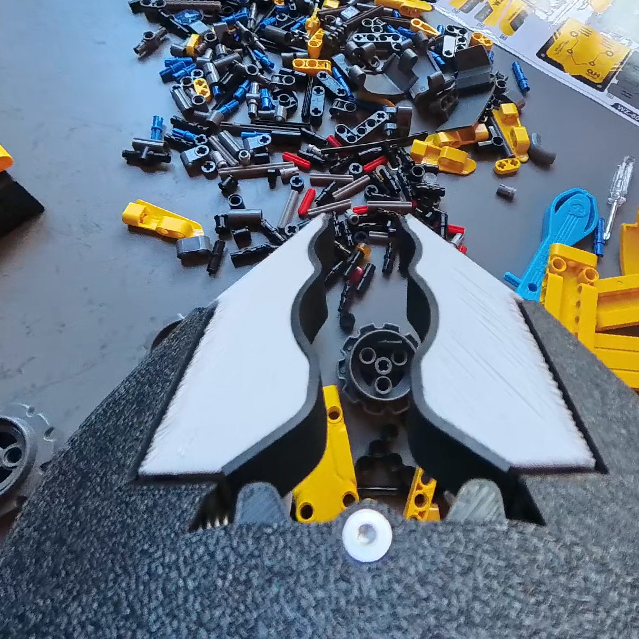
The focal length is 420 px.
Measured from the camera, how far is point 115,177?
22.8 cm

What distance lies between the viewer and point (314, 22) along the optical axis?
0.807 ft

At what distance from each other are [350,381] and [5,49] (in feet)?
0.911

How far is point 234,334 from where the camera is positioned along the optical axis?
0.299 ft

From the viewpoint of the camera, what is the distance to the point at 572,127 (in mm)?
233

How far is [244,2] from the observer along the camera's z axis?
25.6cm

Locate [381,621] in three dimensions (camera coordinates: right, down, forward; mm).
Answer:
(7, 31, 49)

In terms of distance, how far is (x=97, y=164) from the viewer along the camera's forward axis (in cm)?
23.0

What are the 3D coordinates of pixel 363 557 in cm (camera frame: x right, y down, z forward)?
(0.6, 2.8, 5.6)

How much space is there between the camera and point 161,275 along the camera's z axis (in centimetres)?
21.2

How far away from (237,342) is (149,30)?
10.53 inches

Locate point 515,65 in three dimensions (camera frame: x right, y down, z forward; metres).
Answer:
(0.129, -0.167, 0.243)

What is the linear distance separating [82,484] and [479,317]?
0.075 metres

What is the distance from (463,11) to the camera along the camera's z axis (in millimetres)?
262

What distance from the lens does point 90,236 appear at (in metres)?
0.219
